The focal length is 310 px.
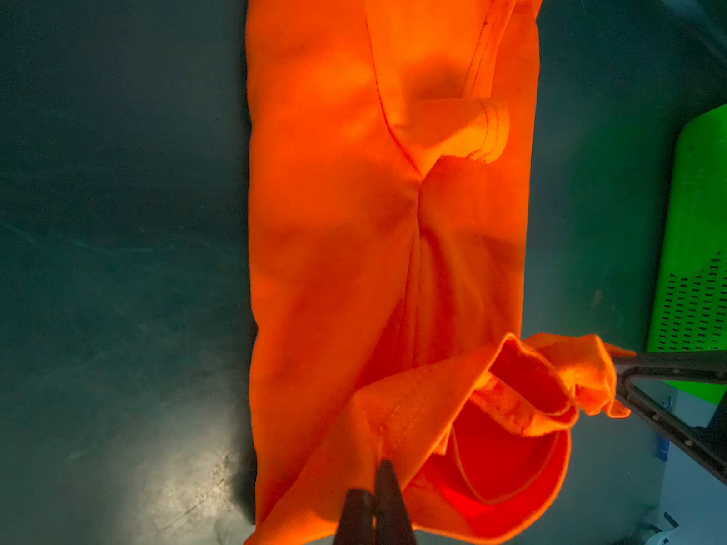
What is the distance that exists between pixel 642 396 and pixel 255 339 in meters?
0.212

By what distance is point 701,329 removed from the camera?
333mm

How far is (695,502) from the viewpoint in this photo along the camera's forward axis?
1.459ft

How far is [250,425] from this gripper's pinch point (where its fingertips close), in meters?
0.107

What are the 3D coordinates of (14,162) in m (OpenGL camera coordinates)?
(-0.134, 0.040, -0.123)

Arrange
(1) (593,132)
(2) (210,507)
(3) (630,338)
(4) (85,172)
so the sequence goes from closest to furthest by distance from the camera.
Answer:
1. (4) (85,172)
2. (2) (210,507)
3. (1) (593,132)
4. (3) (630,338)

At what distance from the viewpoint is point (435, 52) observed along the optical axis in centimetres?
19.0

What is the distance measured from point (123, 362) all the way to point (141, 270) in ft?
0.134

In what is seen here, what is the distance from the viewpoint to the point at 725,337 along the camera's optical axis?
0.312 meters

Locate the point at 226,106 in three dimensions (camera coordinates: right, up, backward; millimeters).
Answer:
(-66, 74, -152)

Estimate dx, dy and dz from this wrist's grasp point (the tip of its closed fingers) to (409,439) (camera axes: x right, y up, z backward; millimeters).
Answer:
(13, 1, -9)

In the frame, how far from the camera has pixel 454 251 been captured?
200 millimetres

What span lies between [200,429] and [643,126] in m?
0.482

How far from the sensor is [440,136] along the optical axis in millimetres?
176

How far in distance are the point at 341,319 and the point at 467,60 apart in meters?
0.178

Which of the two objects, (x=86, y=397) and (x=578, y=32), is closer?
(x=86, y=397)

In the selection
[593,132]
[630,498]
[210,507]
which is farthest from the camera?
[630,498]

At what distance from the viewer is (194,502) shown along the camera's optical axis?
0.534ft

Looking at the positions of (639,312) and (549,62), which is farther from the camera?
(639,312)

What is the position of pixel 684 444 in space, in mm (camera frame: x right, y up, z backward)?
(169, -84, -150)

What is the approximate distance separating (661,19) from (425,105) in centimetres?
34.3

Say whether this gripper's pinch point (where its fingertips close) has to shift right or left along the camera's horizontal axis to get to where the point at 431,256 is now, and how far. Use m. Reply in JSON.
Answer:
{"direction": "right", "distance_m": 0.042}

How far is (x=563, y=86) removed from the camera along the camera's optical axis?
0.261 m

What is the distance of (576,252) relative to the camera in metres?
0.297

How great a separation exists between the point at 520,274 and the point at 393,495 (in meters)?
0.196

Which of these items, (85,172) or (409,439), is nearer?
(409,439)

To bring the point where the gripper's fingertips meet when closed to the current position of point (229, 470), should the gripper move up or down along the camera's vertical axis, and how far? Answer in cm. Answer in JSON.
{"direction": "down", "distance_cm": 4.9}
